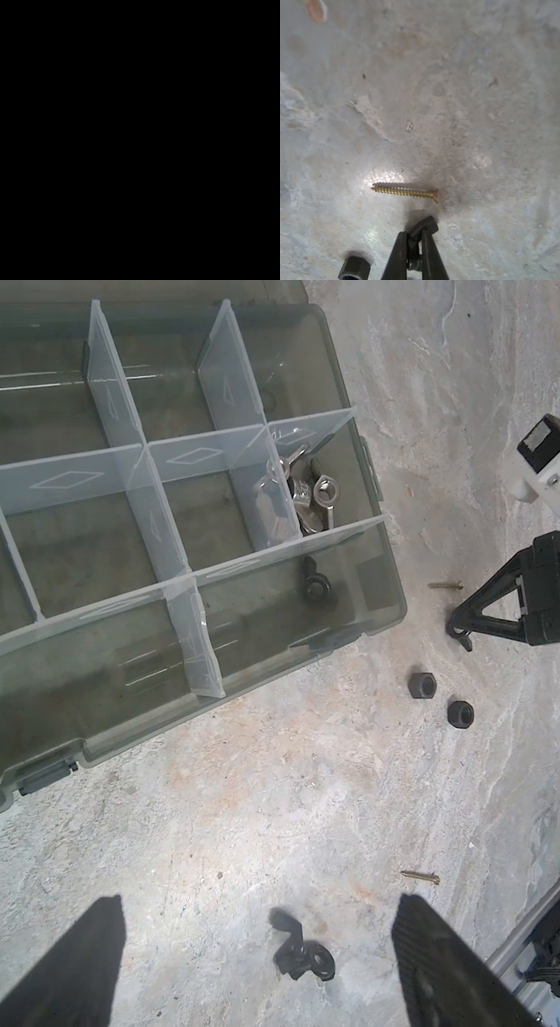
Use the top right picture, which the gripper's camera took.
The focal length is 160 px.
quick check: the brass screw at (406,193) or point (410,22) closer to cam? Point (410,22).
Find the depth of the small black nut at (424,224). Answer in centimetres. Approx. 9.5 cm.
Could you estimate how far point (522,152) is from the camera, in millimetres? Approx. 76 mm.
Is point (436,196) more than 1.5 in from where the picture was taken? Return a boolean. True
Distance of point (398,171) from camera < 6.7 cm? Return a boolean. False
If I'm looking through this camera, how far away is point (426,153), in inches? Approx. 3.1 in.
